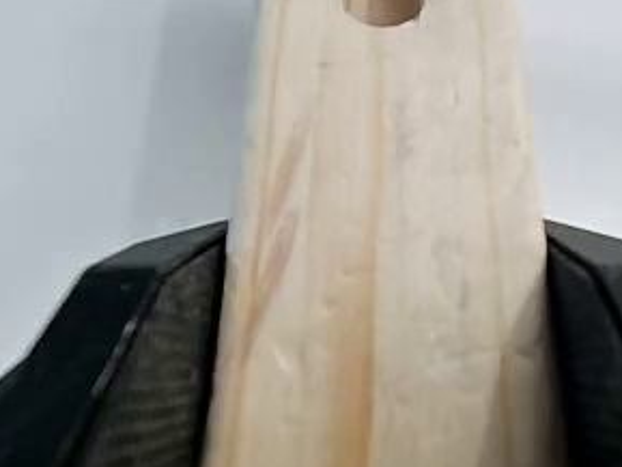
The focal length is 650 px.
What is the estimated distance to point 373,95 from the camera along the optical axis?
90 millimetres

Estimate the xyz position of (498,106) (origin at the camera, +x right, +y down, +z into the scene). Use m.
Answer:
(0.026, -0.018, 0.088)

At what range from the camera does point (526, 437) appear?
7.0cm

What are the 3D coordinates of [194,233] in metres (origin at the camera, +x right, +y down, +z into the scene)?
(-0.015, 0.000, 0.090)

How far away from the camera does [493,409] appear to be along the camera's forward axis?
72 millimetres

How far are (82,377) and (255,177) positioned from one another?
0.035 metres

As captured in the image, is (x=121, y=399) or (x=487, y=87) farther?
(x=487, y=87)

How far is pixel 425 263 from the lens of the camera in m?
0.080

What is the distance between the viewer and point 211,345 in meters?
0.081

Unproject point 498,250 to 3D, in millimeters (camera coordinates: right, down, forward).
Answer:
(23, 2, 79)

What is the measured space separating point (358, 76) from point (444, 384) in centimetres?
4.4

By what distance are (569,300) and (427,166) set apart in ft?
0.082

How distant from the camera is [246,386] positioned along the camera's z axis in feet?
0.246

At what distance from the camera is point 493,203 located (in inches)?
3.24

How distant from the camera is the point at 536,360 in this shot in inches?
2.90

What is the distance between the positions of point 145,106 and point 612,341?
13.2 cm

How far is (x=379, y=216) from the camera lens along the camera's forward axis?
0.083m

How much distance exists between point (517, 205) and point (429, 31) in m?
0.031
